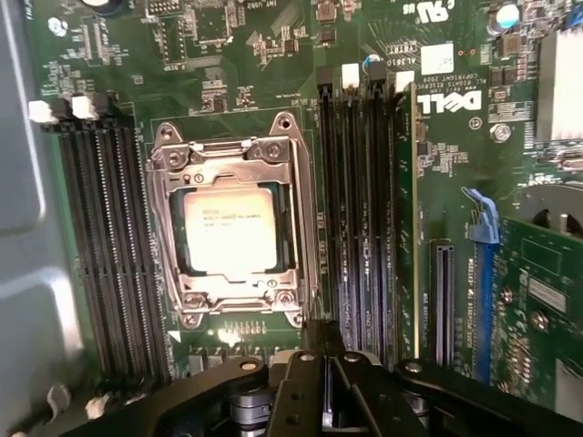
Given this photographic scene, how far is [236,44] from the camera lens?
15.8 centimetres

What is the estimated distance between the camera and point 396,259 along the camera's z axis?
165 millimetres

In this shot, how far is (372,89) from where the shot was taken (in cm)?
14.3

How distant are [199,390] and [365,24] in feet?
0.496

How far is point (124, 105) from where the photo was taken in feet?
0.553

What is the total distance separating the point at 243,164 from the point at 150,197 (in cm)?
4.9

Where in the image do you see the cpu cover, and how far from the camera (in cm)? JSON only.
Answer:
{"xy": [230, 151], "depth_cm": 16.1}

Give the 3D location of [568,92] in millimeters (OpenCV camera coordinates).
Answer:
(107, -51, 138)

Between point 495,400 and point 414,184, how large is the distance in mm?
72

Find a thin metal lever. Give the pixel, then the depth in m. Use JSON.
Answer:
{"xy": [309, 219], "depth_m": 0.167}

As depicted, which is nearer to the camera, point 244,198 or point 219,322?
point 244,198

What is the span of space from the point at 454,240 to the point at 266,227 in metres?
0.086

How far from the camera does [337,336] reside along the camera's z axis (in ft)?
0.447

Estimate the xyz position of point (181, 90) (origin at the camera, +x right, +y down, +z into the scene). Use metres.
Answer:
(-0.051, -0.061, 0.164)

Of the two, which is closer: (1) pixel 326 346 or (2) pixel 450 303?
(1) pixel 326 346

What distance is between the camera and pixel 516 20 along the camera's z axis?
13.9 centimetres

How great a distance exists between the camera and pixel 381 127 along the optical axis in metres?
0.154

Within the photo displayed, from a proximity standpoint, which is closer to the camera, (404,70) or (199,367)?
(404,70)

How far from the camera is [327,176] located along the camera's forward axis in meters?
0.162
